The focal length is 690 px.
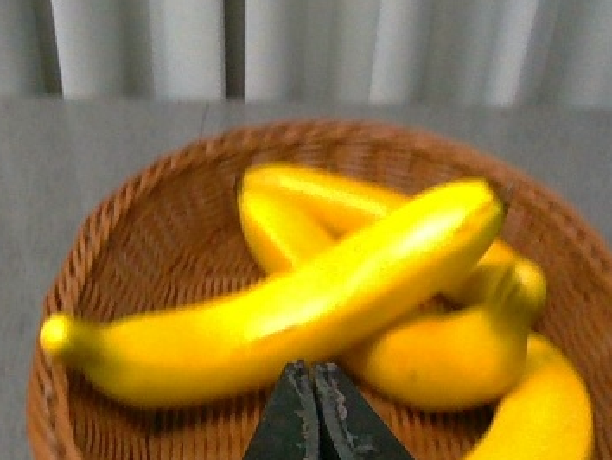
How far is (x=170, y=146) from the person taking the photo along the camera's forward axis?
1.819 ft

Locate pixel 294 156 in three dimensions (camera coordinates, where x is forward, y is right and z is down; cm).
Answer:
(43.6, -0.8, -4.6)

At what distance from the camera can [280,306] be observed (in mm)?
289

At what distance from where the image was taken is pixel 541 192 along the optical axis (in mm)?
385

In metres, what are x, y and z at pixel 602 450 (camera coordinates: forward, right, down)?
(0.290, 0.118, 0.089)

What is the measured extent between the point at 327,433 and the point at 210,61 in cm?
57.7

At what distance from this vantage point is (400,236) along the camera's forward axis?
11.37 inches

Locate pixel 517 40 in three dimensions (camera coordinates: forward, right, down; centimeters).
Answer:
(63.1, 18.6, -16.8)

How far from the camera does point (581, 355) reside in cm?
33.0

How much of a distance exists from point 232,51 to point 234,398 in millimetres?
402

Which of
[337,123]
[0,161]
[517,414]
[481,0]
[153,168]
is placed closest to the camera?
[517,414]

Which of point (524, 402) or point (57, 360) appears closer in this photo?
point (57, 360)

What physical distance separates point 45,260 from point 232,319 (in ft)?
0.598

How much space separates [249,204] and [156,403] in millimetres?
139

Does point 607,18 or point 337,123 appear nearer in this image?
point 337,123

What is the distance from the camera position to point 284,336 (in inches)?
11.25

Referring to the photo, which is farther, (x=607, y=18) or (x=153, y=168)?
(x=607, y=18)

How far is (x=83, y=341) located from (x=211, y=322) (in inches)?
2.16

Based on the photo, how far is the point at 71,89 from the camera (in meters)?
0.632

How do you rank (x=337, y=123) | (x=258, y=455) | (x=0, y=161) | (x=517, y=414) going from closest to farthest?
(x=258, y=455) → (x=517, y=414) → (x=337, y=123) → (x=0, y=161)

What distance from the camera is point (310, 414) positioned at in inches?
3.38

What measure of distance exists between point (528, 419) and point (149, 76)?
500 mm

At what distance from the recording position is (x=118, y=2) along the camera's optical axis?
60.9 cm
